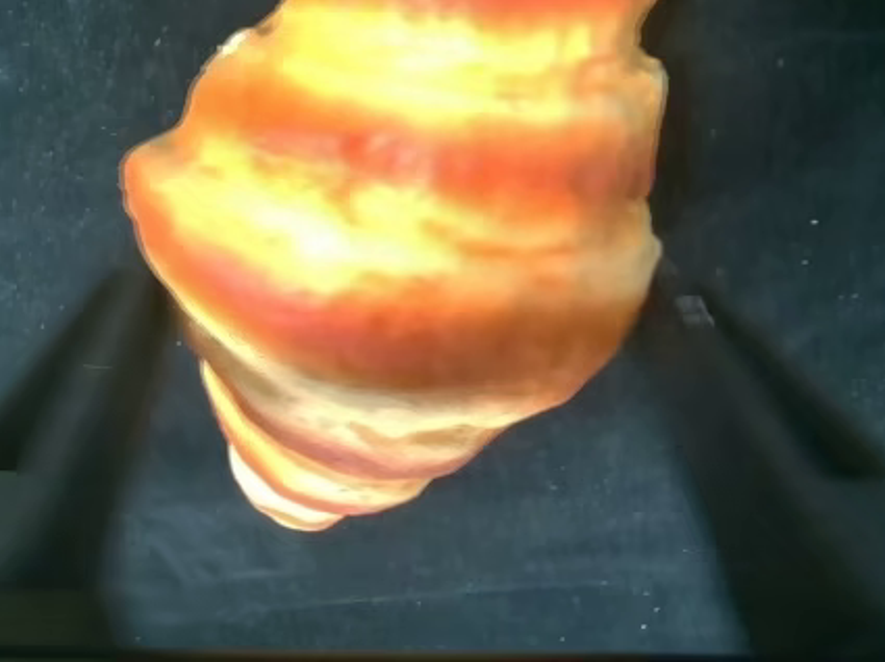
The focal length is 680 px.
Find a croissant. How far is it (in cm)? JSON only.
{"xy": [384, 196], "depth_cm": 8.2}
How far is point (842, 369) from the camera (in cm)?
14.0
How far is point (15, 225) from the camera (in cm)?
13.9
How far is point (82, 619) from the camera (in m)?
0.062
